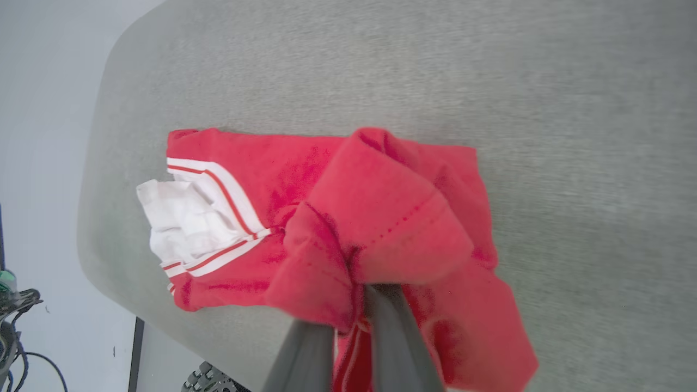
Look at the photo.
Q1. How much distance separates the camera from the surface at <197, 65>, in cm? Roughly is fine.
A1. about 33 cm

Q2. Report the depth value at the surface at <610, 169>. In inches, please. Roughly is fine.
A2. about 5 in

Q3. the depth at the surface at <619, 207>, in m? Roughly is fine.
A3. about 0.13 m

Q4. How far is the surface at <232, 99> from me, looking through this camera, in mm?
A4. about 283 mm

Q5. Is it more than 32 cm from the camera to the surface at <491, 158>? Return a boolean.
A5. false

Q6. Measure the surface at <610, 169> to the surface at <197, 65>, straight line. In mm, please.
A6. about 411 mm

